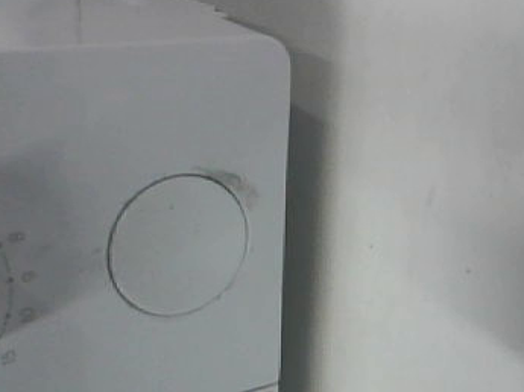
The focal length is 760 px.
gripper opening for the round button (millimeters):
36
the round button depth from viewpoint (millimeters):
184
